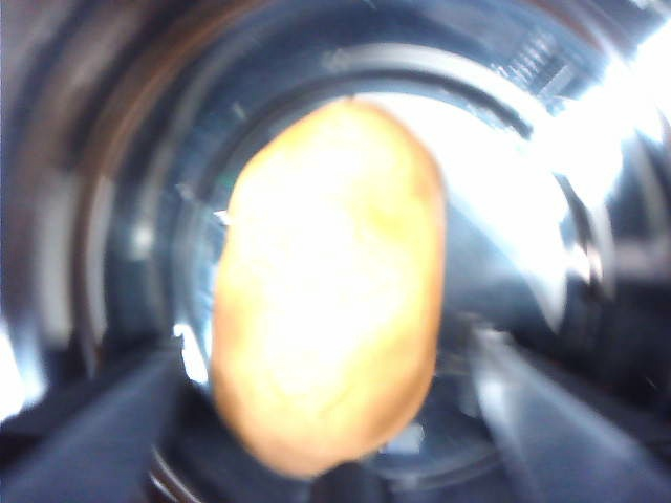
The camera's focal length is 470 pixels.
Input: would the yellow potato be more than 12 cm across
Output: no
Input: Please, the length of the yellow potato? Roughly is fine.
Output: 9 cm
